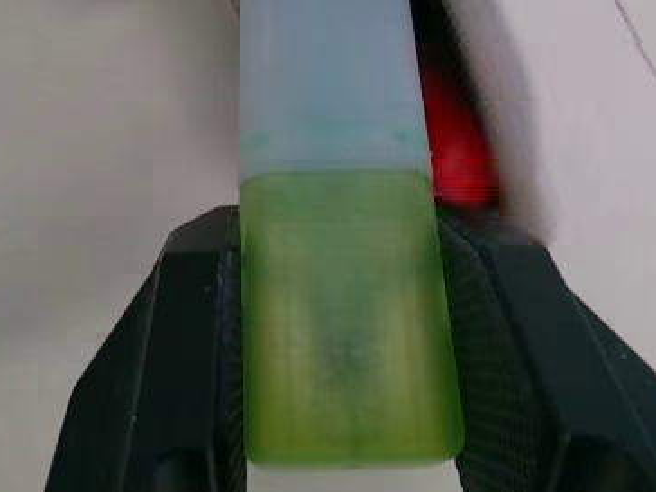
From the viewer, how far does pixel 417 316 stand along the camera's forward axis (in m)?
0.081

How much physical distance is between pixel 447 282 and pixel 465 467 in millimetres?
20

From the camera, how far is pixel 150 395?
0.063 metres

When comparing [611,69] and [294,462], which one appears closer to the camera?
[294,462]

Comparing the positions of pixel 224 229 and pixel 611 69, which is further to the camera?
pixel 611 69

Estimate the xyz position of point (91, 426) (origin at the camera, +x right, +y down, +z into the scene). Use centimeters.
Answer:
(-2.1, 1.6, 6.1)

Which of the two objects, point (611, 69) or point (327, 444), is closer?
point (327, 444)

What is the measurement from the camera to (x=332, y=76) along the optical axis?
0.091 metres

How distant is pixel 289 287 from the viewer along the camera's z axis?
0.261 feet

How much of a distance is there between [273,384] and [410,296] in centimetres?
1.8

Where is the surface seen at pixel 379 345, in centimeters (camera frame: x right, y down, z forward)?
(0.5, 1.1, 7.9)

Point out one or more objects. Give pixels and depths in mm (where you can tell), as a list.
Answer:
- highlighter (334, 170): 86 mm
- red marker (456, 155)

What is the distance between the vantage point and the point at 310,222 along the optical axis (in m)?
0.083

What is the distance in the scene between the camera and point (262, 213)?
0.083 metres

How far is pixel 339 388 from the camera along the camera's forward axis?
77mm

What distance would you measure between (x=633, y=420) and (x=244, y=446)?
3.6cm

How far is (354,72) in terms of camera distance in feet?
0.300
